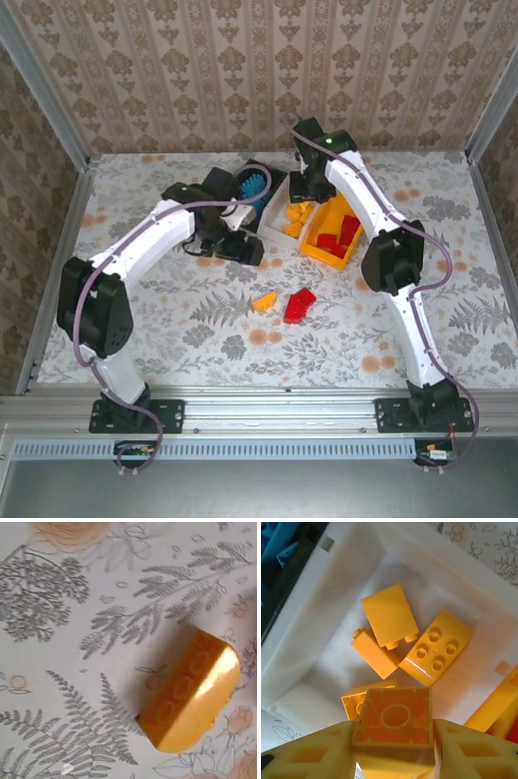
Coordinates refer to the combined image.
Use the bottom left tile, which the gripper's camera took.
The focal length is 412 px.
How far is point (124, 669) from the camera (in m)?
0.22
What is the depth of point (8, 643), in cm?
20.2
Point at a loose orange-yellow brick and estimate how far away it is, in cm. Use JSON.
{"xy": [187, 687], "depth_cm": 20.8}
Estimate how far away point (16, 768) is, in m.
0.22
